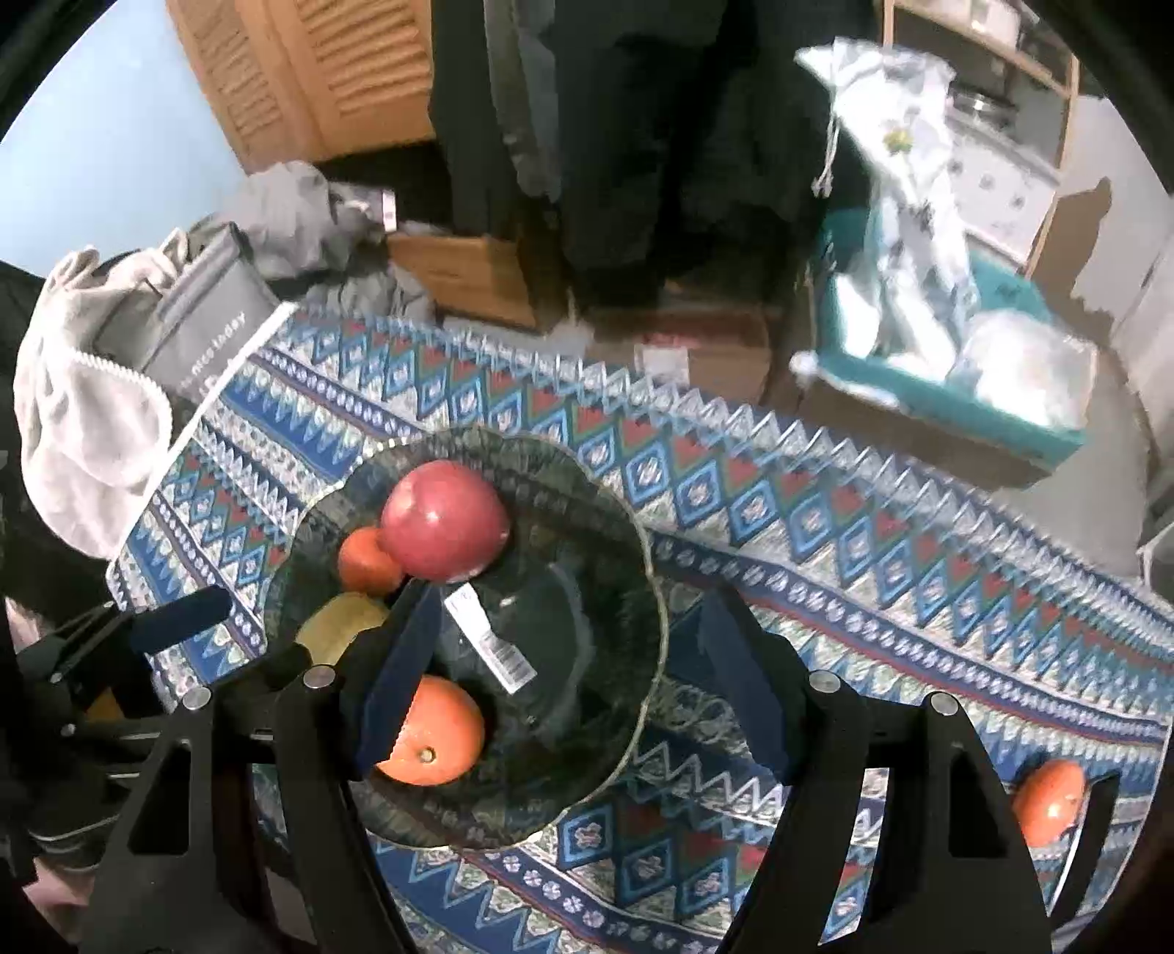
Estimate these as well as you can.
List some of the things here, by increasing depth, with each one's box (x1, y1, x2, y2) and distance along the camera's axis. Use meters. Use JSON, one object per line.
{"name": "orange fruit", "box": [377, 674, 484, 786], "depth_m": 0.184}
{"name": "red apple", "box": [380, 460, 509, 583], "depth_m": 0.232}
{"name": "orange fruit", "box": [338, 526, 404, 597], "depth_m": 0.251}
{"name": "dark glass bowl", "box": [263, 427, 667, 849], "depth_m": 0.257}
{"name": "cardboard box", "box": [584, 304, 772, 406], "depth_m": 0.588}

